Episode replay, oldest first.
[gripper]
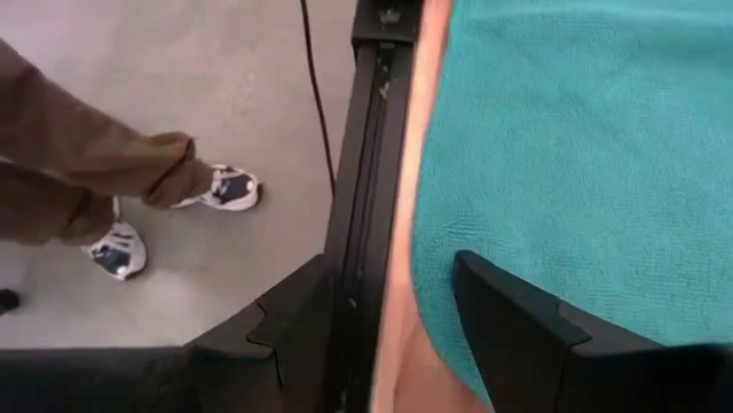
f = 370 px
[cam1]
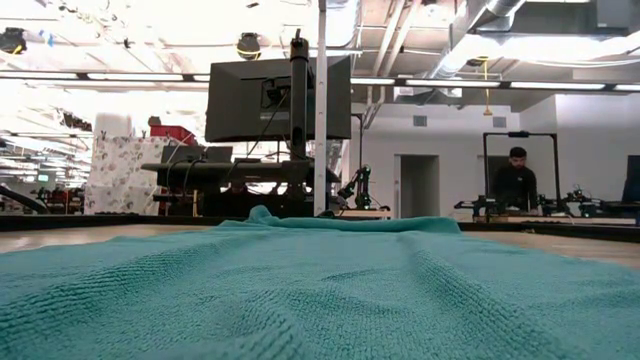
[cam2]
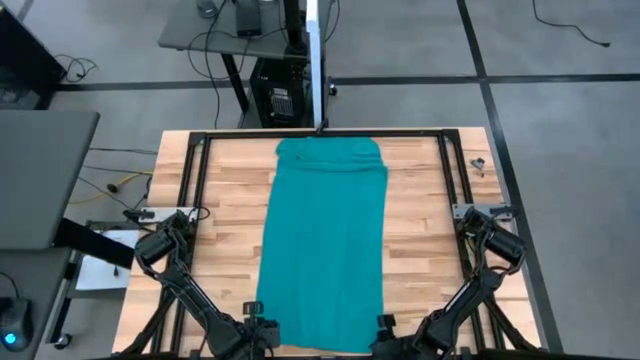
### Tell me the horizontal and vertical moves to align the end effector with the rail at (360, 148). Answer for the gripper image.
Move 1 centimeter left and 3 centimeters up to align with the rail at (360, 148).

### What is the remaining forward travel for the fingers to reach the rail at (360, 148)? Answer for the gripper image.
3 centimeters more.

